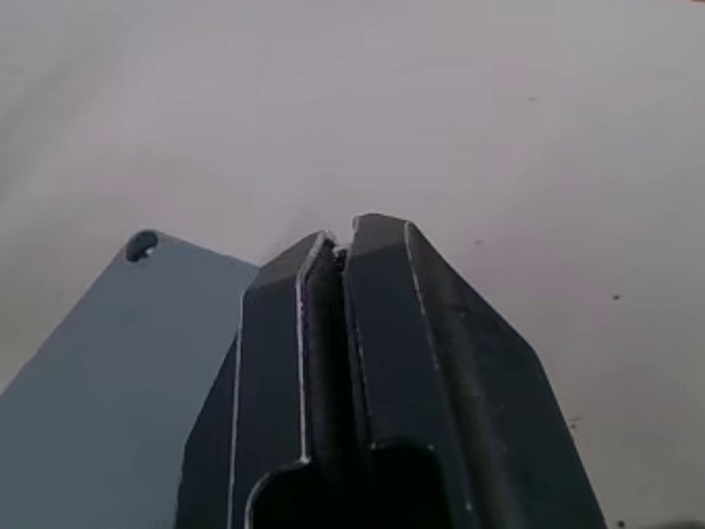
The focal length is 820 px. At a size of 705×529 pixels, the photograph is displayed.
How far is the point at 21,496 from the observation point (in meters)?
0.115

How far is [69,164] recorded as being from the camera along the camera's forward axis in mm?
258

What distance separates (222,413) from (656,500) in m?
0.111

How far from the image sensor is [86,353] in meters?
0.131

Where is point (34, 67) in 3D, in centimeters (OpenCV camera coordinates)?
(-12.4, -7.7, 30.6)

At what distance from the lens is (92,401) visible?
0.123m

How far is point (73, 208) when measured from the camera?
242 mm

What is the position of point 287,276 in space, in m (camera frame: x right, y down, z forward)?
(-0.007, 0.001, 0.087)

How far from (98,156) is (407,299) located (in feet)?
0.677

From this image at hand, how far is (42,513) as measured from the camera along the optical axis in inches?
4.43

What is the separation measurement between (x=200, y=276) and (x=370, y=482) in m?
0.076

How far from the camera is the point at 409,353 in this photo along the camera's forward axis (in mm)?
69

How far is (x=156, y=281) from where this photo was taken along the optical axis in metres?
0.138

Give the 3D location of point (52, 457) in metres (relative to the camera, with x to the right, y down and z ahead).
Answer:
(-0.044, 0.028, 0.117)

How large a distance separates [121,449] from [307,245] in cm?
4.4

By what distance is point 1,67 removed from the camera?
0.311 m
